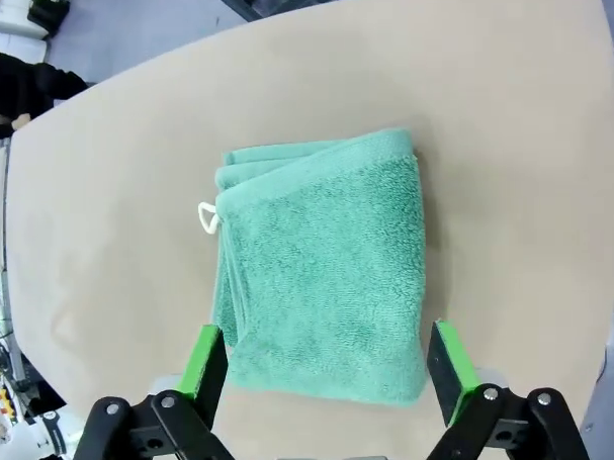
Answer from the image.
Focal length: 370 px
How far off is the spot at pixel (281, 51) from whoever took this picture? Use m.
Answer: 0.299 m.
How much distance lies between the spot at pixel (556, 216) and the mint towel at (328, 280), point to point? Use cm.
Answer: Around 16.2 cm.
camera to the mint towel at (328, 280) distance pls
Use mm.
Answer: About 251 mm.
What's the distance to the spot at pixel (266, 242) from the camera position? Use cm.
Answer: Approximately 28.3 cm.
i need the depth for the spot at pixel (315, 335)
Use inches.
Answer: Looks like 9.9 in.
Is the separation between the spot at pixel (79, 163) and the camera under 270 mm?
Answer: no
